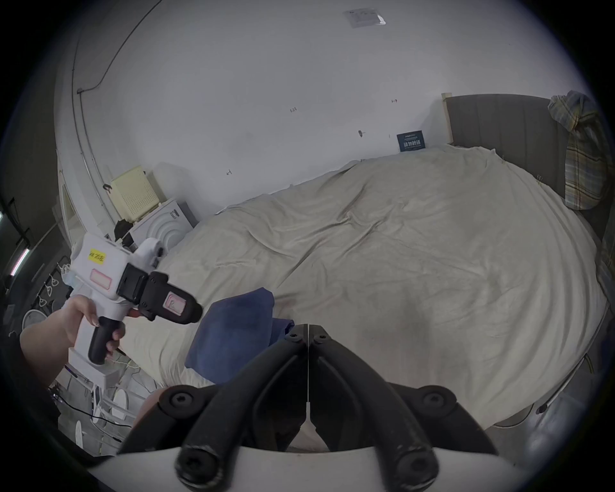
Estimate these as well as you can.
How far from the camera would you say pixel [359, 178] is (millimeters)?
730
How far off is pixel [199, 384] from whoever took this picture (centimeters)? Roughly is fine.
25
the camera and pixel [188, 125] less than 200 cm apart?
yes
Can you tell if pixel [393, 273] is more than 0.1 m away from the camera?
yes
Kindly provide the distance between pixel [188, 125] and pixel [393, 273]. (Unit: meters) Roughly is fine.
1.66
